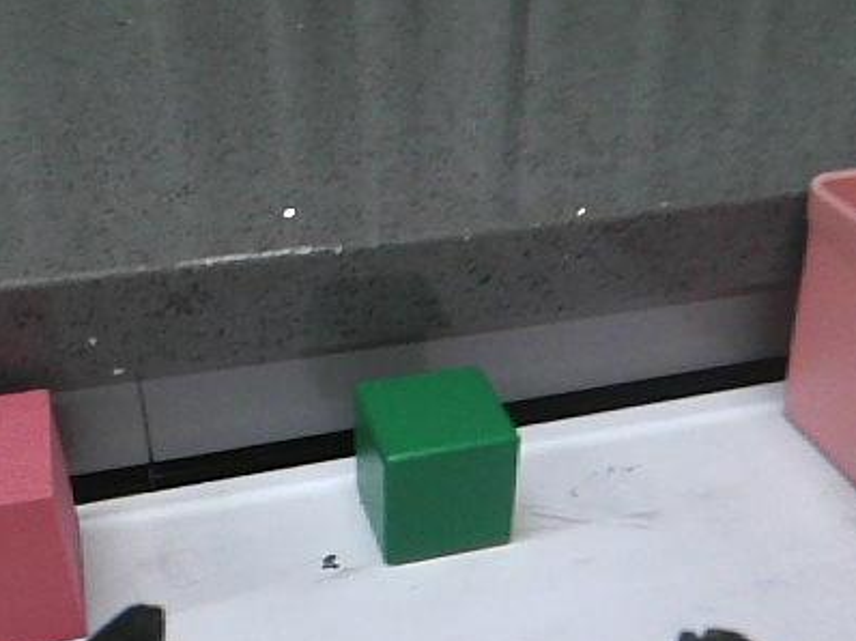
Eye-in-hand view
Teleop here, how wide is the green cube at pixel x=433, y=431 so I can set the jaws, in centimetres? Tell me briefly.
The width across the green cube at pixel x=433, y=431 works out to 6.1 cm.
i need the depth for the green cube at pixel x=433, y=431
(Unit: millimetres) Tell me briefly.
From the viewpoint of this photo, the green cube at pixel x=433, y=431 is 361 mm away.
